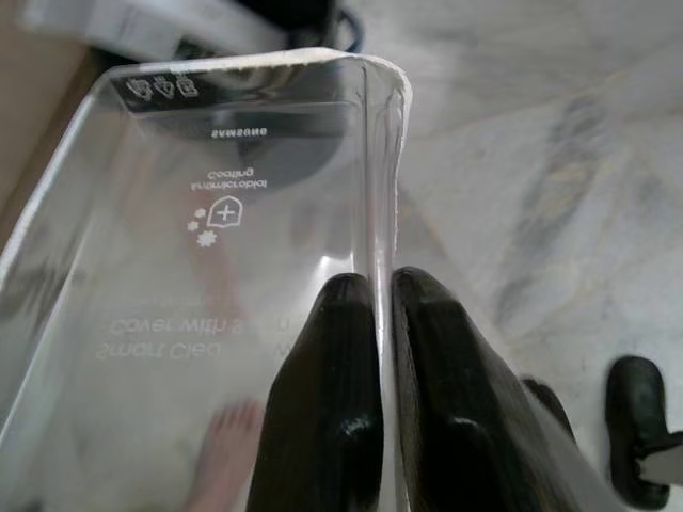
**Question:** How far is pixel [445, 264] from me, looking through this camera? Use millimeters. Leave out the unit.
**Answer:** 661

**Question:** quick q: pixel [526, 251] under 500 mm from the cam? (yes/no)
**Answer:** no

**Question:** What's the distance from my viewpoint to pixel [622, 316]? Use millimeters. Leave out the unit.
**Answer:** 619

